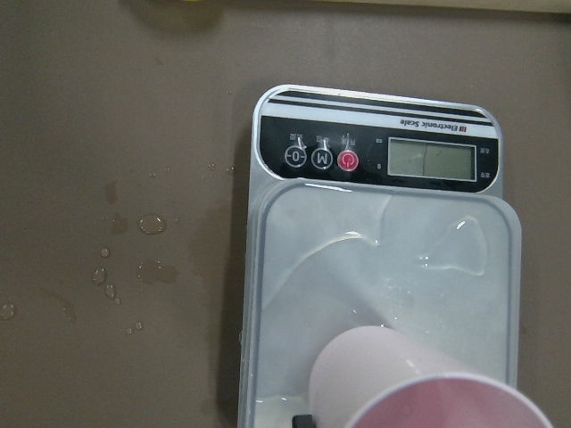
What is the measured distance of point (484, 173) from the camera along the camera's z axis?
0.790ft

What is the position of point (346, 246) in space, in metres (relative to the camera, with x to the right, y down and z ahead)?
(0.030, 0.015, 0.206)

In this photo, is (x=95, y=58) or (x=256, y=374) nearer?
(x=256, y=374)

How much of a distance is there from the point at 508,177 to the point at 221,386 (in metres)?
0.218

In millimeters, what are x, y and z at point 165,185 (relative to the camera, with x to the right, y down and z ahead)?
(-66, -17, 228)

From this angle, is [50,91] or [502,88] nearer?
[50,91]

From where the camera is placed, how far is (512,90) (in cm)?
27.0

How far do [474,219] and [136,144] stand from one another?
186 millimetres

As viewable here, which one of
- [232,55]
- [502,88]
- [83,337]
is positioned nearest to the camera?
[83,337]

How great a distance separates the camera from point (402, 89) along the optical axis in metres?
0.256

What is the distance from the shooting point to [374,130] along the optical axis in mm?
229

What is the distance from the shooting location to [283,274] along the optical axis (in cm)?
20.0

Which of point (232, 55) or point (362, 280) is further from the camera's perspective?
point (232, 55)

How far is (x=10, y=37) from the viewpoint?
21.8cm

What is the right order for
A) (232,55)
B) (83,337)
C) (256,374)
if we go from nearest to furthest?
(256,374), (83,337), (232,55)

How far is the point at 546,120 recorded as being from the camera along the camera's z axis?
0.899ft

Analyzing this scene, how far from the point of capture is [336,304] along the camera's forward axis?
203 mm

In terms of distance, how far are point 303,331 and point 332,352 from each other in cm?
1.8

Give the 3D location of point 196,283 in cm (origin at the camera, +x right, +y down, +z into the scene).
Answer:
(-4.9, 3.7, 22.9)

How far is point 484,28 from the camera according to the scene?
0.269 m

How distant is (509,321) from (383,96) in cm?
14.0

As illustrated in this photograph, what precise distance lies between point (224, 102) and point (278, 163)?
0.051 m

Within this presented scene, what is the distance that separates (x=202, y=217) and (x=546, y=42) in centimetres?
25.5
